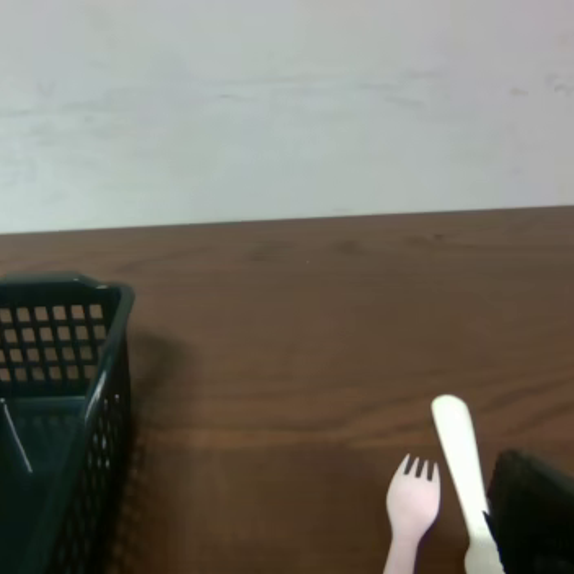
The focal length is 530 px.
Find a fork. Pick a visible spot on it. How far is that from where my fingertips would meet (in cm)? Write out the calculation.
Where the fingertips would meet: at (235, 485), depth: about 9.5 cm
Fork: at (413, 494), depth: about 27.5 cm
Ahead = object depth - fingertip depth = 27.5 - 9.5 = 18.0 cm
Right of the fingertips: about 9.3 cm
Down from the fingertips: about 7.2 cm
Total distance = sqrt(ahead^2 + right^2 + down^2) = sqrt(18.0^2 + 9.3^2 + 7.2^2) = 21.5 cm
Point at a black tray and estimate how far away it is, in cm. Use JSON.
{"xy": [4, 369], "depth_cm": 36.5}
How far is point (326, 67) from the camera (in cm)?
52.7
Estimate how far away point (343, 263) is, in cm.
51.7
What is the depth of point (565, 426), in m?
0.319
